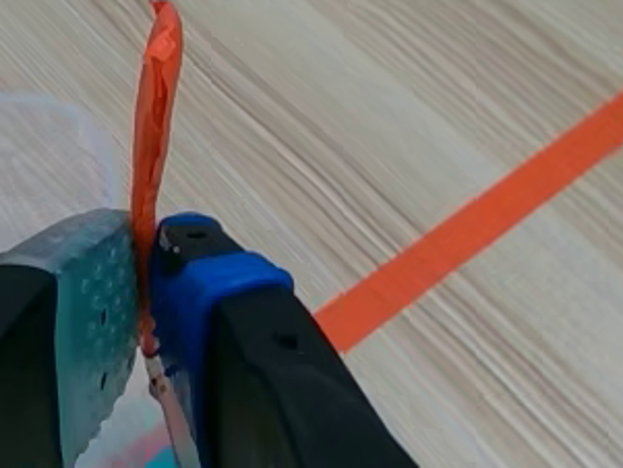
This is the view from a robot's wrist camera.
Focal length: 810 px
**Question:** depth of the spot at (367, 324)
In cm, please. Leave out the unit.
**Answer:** 33.4

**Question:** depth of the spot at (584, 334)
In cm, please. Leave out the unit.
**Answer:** 33.1

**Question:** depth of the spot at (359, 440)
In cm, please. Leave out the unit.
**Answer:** 7.4

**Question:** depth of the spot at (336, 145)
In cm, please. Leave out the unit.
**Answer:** 38.0

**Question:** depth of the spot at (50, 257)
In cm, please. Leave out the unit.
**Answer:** 10.5

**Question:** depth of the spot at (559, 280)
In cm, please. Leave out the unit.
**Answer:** 34.3

